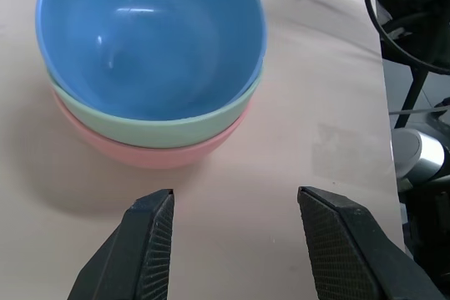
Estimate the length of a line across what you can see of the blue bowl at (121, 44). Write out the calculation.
Actual span ≈ 12.7 cm
Endpoints: (38, 44), (265, 44)
Span in the image = 265 - 38 = 227 px
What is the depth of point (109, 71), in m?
0.244
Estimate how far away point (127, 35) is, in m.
0.250
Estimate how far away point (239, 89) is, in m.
0.204
